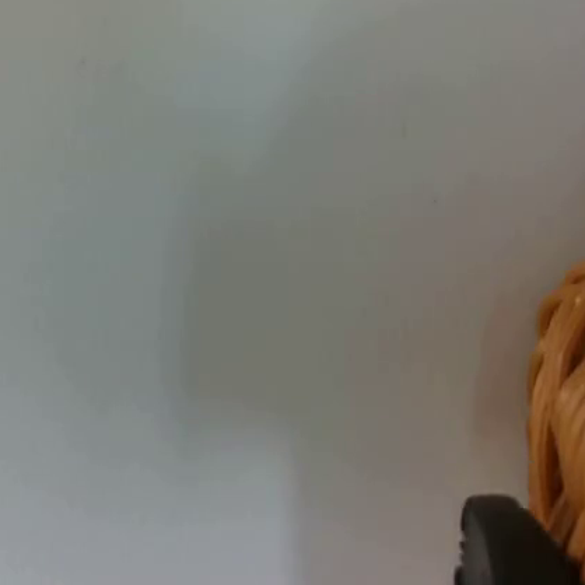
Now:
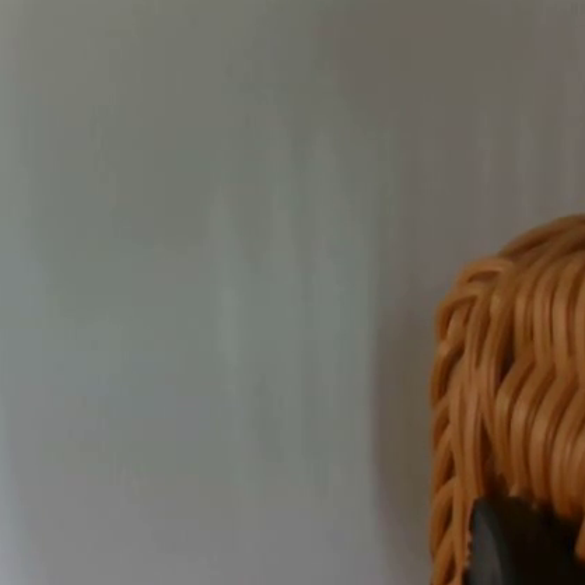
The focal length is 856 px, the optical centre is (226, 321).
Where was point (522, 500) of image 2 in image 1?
on the gripper
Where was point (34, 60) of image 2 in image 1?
[193, 162]
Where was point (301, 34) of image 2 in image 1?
[540, 178]
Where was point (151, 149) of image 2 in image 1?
[315, 287]
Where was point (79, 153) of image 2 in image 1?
[224, 278]
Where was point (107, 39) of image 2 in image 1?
[287, 150]
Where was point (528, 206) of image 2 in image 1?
out of view
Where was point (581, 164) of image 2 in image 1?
out of view
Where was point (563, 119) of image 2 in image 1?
out of view
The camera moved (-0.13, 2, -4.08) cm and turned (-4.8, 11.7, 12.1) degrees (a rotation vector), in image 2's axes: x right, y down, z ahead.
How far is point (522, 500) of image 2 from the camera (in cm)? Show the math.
Same point in image 1: it moves with the camera, so can't triangulate
Depth by eye ≈ 13.8 cm
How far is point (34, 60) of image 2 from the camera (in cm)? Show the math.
Same point in image 1: (193, 162)
Lens distortion: small
With the camera's turn undone = (193, 162) rotated by (4.8, -11.7, -12.1) degrees = (-30, 110)
Parallax in x = -30 − 34 = -64 px
Pixels from centre = -30 − 226 = -256 px
Depth = (focal length × move right − pixels from centre × move ahead) / parallax = (856 × (-0.13) − (-256) × (-4.08)) / (-64) = (-111.28 − 1044.48) / (-64) = -1155.76 / (-64) = 18.1 cm
